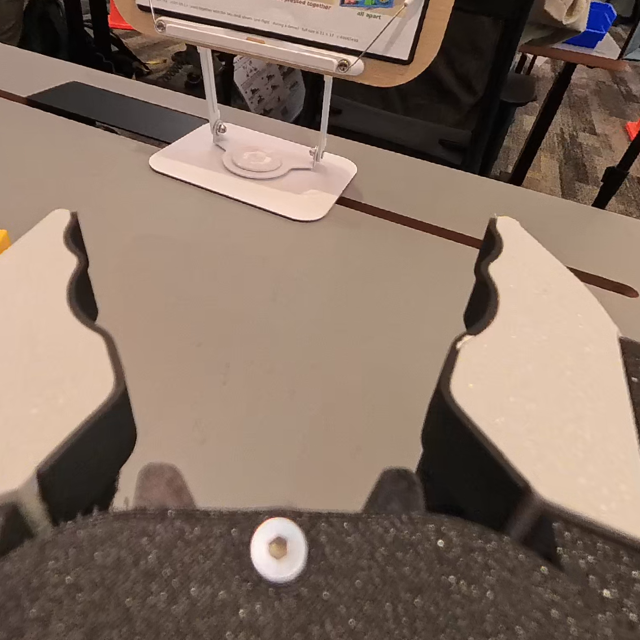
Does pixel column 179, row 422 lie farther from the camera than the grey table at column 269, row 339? Nope
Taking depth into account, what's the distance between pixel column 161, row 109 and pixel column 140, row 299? About 0.391 m
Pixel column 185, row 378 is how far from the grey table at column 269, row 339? About 0.070 m
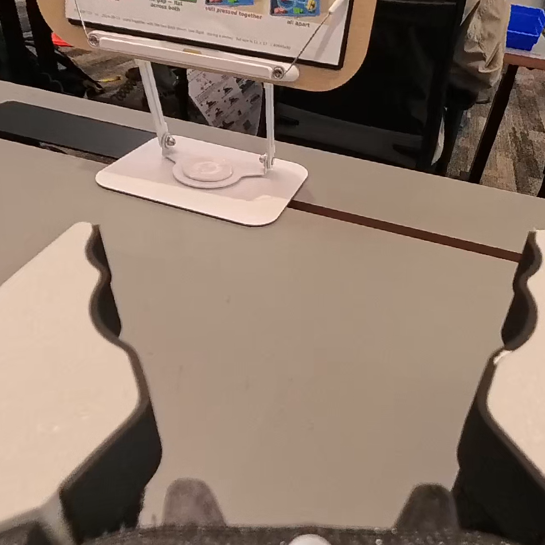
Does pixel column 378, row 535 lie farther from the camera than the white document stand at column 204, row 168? Nope
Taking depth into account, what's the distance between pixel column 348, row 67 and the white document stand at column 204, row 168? About 0.230 m
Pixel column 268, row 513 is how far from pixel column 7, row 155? About 0.537 m
